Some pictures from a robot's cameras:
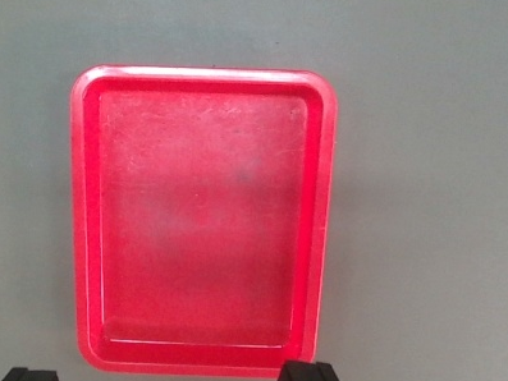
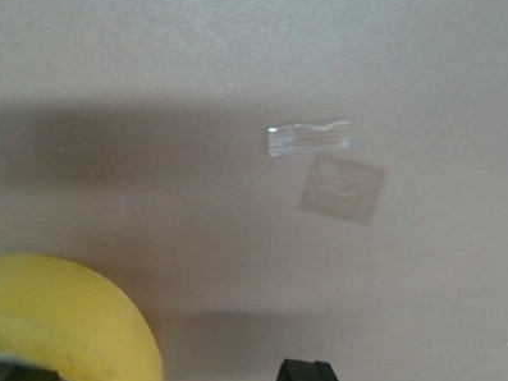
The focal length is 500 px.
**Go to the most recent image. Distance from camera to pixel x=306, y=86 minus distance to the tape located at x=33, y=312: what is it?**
approx. 4.4 cm

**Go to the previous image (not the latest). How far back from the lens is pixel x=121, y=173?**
approx. 52.4 cm

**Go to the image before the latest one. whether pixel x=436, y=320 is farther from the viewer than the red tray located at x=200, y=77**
yes

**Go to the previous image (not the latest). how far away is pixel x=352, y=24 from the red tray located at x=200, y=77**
approx. 16.2 cm

